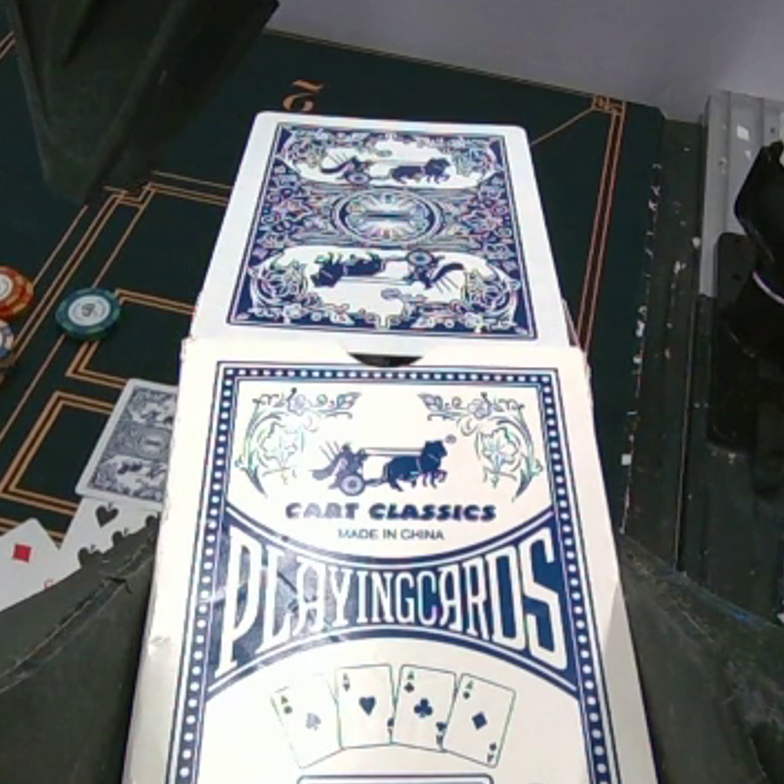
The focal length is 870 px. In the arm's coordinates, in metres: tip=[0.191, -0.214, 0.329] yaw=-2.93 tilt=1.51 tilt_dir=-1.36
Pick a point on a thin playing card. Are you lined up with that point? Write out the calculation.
Thin playing card: pixel (14, 563)
Spot straight below the gripper: (389, 542)
Gap right in the picture ≈ -0.191 m
Gap up in the picture ≈ 0.149 m, after correcting for the viewing angle (in raw pixels, the point is below the landing spot)
Picture right, in the arm's axes = (cos(yaw), sin(yaw)) = (cos(-2.93), sin(-2.93)) = (-0.978, -0.210)
Picture up, in the arm's axes = (-sin(yaw), cos(yaw)) = (0.210, -0.978)
Move = gap right · picture right + gap up · picture up = -0.191 · (-0.978, -0.210) + 0.149 · (0.210, -0.978) = (0.218, -0.106) m
Goal = tip + move = (0.191, -0.214) + (0.218, -0.106) = (0.409, -0.320) m
Length of the move = √(0.218² + (-0.106)²) = 0.242 m
Lined up (within 0.02 m)? 0.242 ≥ 0.02, so no
